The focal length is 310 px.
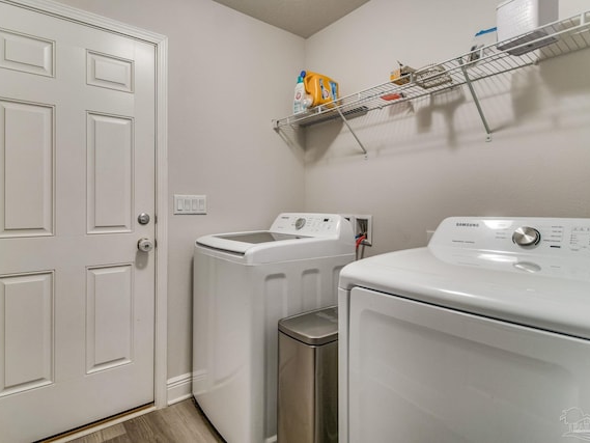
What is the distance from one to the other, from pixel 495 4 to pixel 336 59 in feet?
3.17

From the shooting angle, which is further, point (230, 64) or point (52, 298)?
point (230, 64)

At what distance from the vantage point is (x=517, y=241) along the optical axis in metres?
1.09

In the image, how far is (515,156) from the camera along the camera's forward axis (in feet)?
4.38

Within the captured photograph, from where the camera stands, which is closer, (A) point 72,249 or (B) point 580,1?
(B) point 580,1

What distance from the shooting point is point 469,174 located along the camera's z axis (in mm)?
1476

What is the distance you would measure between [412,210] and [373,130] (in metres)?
0.55

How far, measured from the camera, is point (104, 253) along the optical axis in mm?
1561

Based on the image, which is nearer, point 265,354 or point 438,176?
point 265,354

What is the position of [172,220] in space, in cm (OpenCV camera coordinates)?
(-70, -1, 175)

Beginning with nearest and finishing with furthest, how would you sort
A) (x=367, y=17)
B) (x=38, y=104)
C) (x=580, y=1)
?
(x=580, y=1)
(x=38, y=104)
(x=367, y=17)

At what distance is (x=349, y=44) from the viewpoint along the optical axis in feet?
6.63

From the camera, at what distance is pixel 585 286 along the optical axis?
0.65 m

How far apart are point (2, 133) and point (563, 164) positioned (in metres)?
2.30

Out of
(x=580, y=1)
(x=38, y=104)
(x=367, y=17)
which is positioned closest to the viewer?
(x=580, y=1)

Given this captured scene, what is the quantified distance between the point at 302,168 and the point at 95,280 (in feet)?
4.95

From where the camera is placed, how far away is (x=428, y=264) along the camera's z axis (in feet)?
3.03

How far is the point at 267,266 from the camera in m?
1.29

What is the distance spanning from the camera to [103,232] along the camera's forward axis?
1.56 m

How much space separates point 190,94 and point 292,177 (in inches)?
34.6

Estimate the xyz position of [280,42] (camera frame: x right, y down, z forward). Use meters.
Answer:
(-0.11, -1.28, 2.21)

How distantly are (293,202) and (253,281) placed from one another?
3.70 feet

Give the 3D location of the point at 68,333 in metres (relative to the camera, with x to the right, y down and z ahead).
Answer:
(-1.09, 0.54, 1.47)
